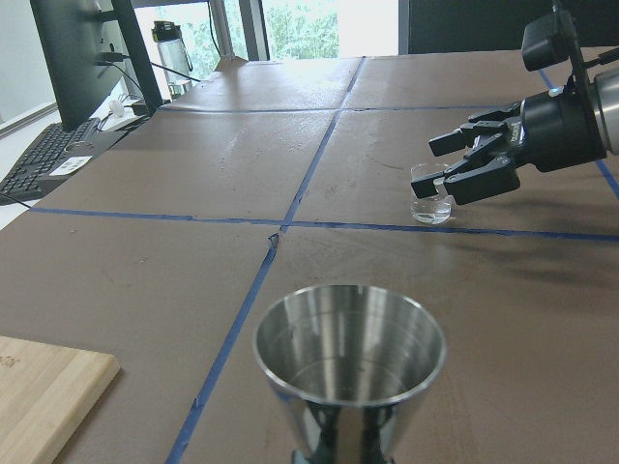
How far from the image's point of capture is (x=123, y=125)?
113.5cm

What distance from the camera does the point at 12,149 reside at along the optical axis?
1.17 meters

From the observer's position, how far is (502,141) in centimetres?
45.4

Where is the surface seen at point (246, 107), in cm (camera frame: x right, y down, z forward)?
(-13.4, -26.7, 94.7)

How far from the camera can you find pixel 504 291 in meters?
0.43

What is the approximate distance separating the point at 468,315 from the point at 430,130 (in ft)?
1.41

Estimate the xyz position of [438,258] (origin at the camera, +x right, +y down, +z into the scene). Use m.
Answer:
(0.137, 0.026, 0.479)

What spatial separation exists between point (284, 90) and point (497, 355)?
31.79 inches

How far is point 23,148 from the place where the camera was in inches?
45.91

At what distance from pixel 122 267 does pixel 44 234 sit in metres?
0.17

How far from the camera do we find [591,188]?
1.835ft

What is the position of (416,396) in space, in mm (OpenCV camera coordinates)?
(47, 72, 199)

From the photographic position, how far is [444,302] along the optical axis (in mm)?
426

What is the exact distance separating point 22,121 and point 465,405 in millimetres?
1466

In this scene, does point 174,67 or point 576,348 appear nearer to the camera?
point 576,348

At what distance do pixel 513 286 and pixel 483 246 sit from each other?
67 mm

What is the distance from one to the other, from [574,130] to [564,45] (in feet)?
0.25

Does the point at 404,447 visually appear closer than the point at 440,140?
Yes

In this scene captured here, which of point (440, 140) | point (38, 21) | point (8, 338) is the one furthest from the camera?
point (38, 21)

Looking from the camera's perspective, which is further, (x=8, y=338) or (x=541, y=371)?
(x=8, y=338)

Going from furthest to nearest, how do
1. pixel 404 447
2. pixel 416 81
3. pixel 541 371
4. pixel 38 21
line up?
pixel 416 81, pixel 38 21, pixel 541 371, pixel 404 447

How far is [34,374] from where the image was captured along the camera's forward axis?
0.38 metres

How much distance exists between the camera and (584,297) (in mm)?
412
